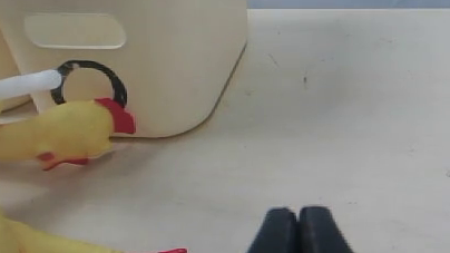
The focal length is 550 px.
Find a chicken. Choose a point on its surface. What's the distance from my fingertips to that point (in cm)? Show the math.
Where the fingertips would meet: pixel (295, 247), depth ≈ 12.0 cm
Chicken: pixel (72, 132), depth ≈ 40.8 cm
Forward = object depth - fingertip depth = 40.8 - 12.0 = 28.8 cm
Right of the fingertips ≈ -16.6 cm
Down from the fingertips ≈ -0.9 cm
Total distance = √(forward² + right² + down²) = √(28.8² + (-16.6)² + (-0.9)²) = 33.3 cm
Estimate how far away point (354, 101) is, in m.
0.499
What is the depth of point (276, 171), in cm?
42.2
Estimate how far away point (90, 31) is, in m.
0.416
